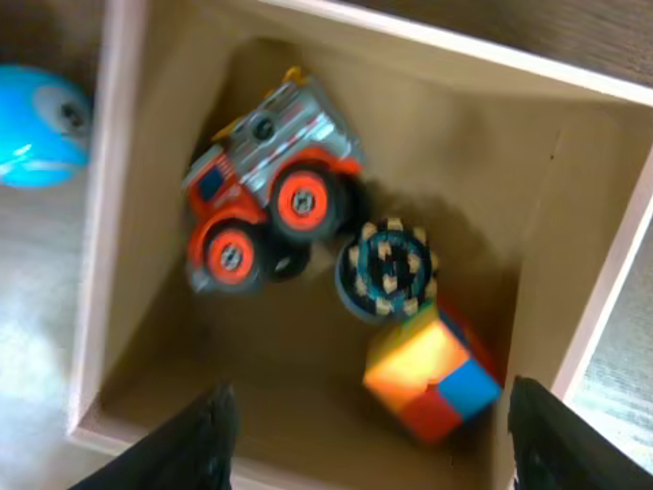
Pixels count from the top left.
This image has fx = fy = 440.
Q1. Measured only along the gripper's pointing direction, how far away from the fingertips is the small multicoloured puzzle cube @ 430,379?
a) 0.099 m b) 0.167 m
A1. a

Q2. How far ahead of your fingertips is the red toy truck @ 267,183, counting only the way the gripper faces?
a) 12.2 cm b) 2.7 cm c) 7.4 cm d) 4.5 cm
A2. a

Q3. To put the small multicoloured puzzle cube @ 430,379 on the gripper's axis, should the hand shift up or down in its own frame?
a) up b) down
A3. b

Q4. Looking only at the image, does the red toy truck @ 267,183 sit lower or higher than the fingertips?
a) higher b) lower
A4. a

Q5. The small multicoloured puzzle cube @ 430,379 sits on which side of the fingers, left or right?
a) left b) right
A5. b

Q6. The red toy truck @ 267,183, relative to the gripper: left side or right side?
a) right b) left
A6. b

